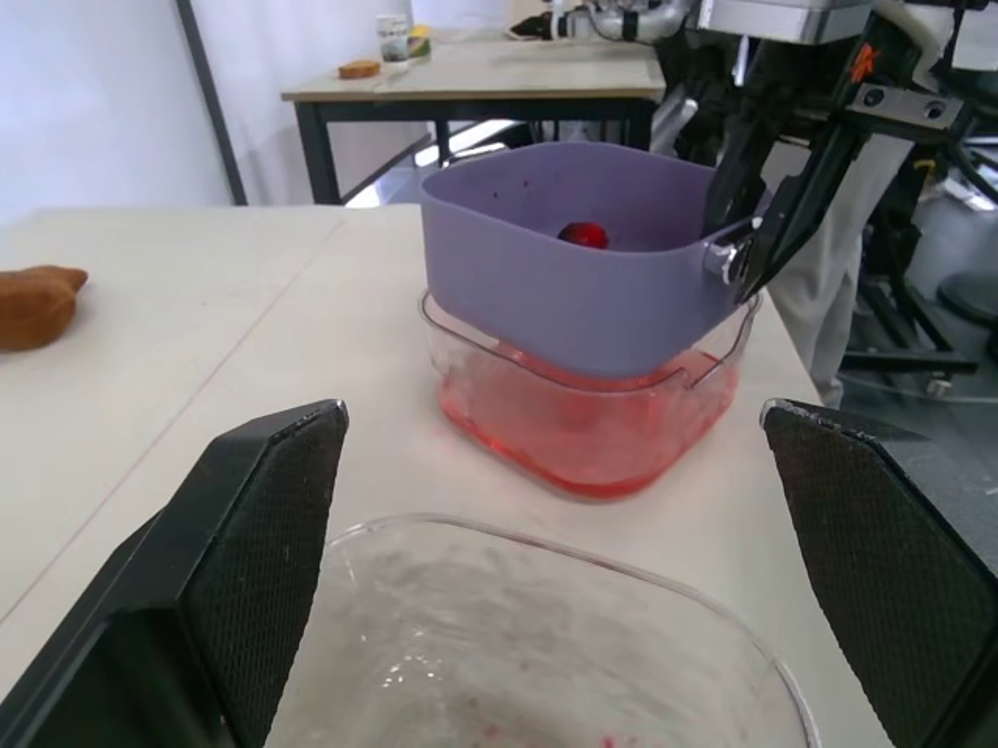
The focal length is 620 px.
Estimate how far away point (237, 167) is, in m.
1.176
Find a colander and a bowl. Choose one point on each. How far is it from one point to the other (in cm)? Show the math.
Colander: at (579, 287), depth ≈ 23.6 cm
Bowl: at (530, 625), depth ≈ 24.8 cm
Offset in the image plane ≈ 13.7 cm
Depth offset = 24.8 - 23.6 = 1.2 cm
Distance = √(offset in the image plane² + depth offset²) = √(13.7² + 1.2²) = 13.8 cm
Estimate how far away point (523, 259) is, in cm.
24.7
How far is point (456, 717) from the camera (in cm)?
21.9
